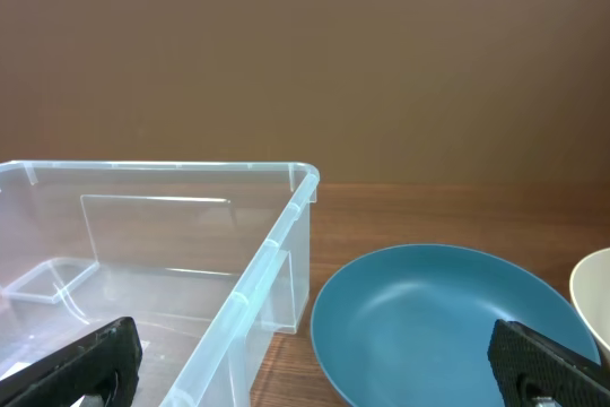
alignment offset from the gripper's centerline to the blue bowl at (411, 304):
right 8.4 cm and down 16.8 cm
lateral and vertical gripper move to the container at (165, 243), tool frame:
left 18.4 cm and down 14.6 cm
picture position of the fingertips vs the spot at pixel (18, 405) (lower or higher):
higher
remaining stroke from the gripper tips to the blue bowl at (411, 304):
21.2 cm
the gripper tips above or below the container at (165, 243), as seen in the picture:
below
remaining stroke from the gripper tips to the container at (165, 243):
28.8 cm
